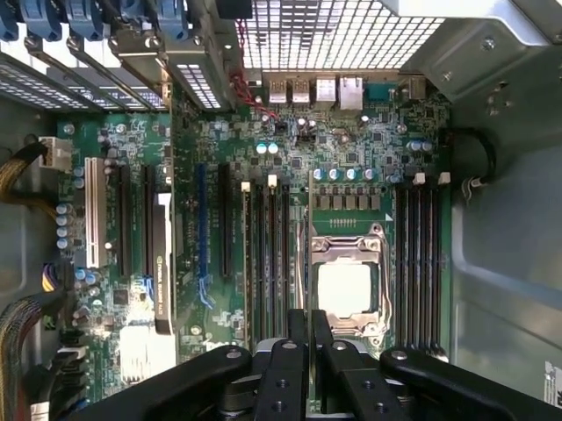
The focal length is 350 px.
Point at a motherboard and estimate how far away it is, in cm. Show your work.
Position in the image: (207, 224)
Edges: (68, 256), (447, 197)
Size in the image = √((447 - 68)² + (256 - 197)²) = 384 px
Actual size ≈ 31.4 cm
Depth = focal length × actual size / size in the image = 350 × 31.4 / 384 = 28.6 cm
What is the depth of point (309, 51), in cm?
21.3
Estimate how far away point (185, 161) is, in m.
0.233
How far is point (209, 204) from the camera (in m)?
0.282
